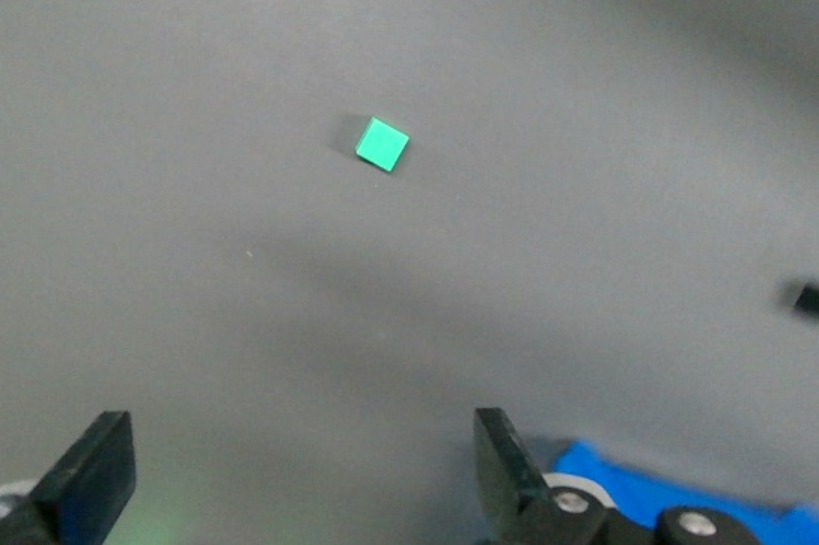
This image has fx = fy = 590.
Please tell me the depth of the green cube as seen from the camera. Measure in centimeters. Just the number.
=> 52.4
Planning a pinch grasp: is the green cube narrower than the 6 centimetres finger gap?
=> Yes.
